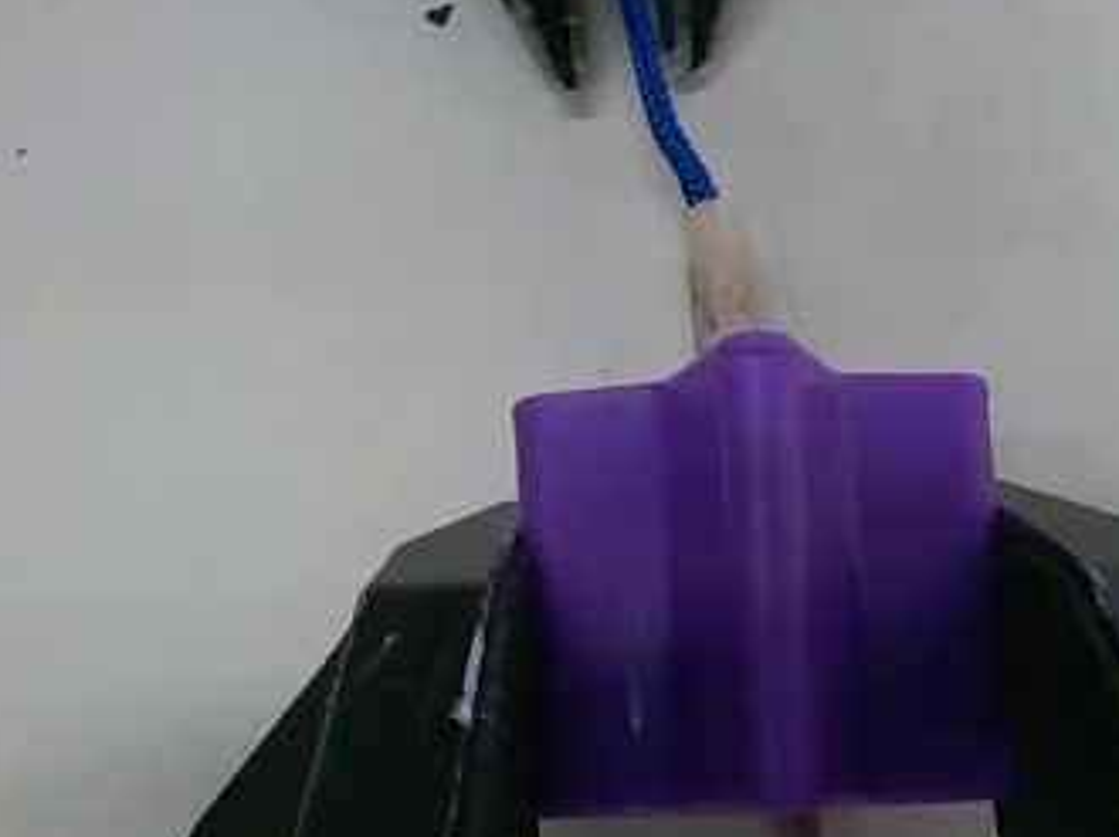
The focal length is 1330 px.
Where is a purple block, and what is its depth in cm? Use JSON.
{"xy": [764, 523], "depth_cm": 8.2}
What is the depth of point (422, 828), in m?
0.06
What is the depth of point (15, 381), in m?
0.11
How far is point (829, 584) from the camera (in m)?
0.08
